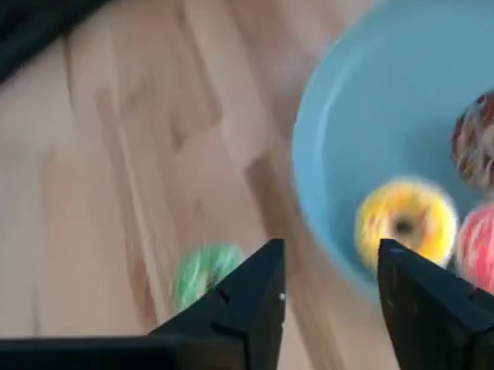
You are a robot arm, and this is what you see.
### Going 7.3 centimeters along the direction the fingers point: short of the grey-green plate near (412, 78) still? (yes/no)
Yes.

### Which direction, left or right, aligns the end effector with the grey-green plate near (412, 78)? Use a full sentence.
From the hand's current position, the grey-green plate near (412, 78) is to the right.

